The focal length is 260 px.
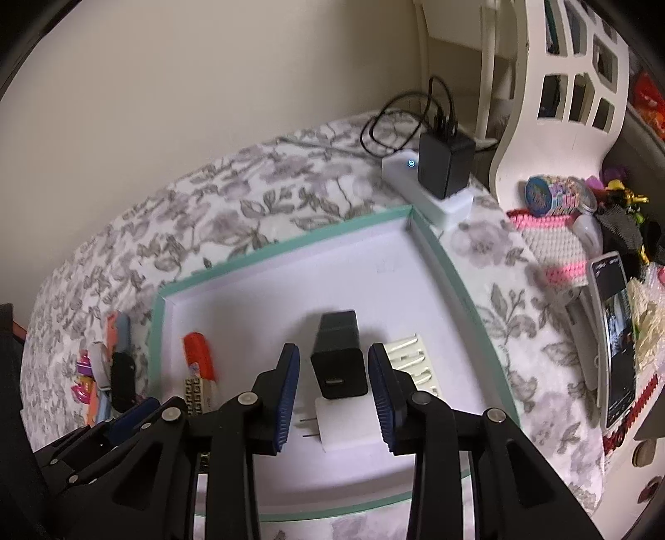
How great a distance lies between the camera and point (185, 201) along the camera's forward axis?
0.367 meters

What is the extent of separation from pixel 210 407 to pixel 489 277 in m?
0.275

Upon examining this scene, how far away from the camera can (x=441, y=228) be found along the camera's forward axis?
0.805 ft

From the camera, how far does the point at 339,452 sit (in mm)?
163

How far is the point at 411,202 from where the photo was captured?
0.267 metres

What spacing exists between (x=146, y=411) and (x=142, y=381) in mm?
126

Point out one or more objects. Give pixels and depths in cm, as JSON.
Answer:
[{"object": "black charger block", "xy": [339, 362], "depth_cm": 14.5}, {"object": "white plug adapter", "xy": [328, 428], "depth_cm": 15.0}]

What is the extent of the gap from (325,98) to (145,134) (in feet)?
1.206

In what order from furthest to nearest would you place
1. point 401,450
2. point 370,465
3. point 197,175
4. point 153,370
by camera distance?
point 197,175
point 153,370
point 370,465
point 401,450

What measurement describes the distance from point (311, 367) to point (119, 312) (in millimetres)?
279

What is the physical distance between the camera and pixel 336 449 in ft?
0.474

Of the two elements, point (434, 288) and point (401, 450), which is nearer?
point (401, 450)

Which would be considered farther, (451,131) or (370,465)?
(451,131)

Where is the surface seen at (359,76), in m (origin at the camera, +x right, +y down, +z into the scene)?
(0.055, -0.406, 0.369)

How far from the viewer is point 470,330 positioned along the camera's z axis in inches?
7.09

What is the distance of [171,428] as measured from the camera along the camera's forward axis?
0.057 metres

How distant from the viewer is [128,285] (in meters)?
0.300

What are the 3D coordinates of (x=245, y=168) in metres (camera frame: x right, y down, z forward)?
(-0.141, -0.193, 0.373)
